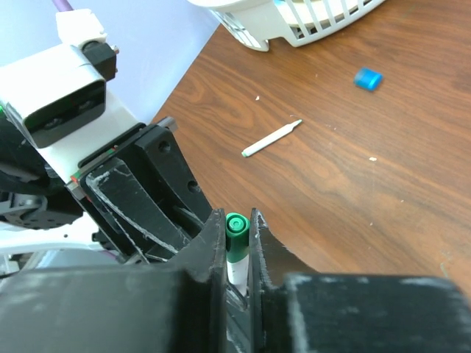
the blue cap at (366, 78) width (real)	37 mm
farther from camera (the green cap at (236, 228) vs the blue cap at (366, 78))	the blue cap
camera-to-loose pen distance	475 mm
